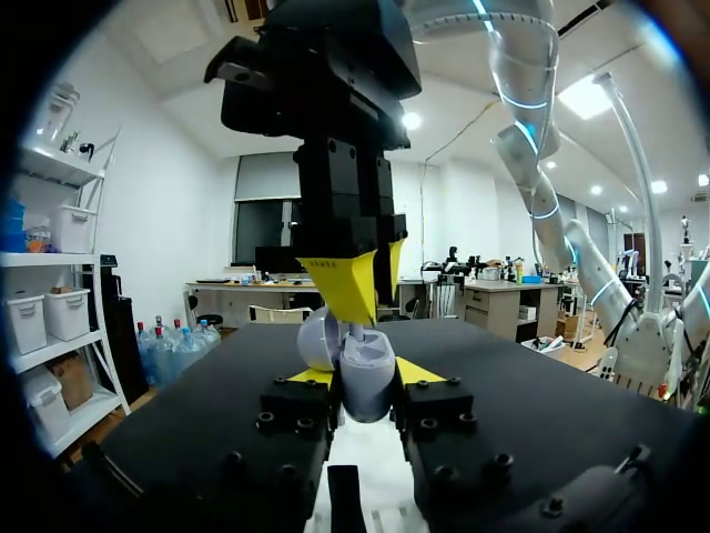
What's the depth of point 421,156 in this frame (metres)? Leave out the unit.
2.9

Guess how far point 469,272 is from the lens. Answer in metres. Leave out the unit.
2.1

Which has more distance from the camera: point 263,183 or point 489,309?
point 263,183

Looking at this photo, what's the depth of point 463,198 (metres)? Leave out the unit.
2.9

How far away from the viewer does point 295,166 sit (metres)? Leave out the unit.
2.9

